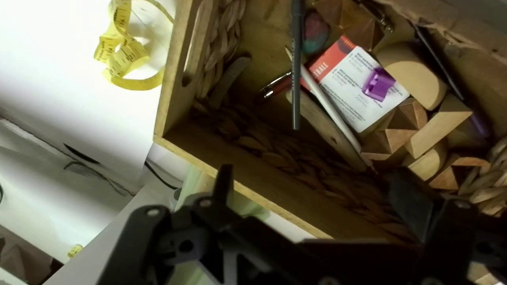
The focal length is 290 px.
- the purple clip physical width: 2cm
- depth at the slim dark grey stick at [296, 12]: 26cm
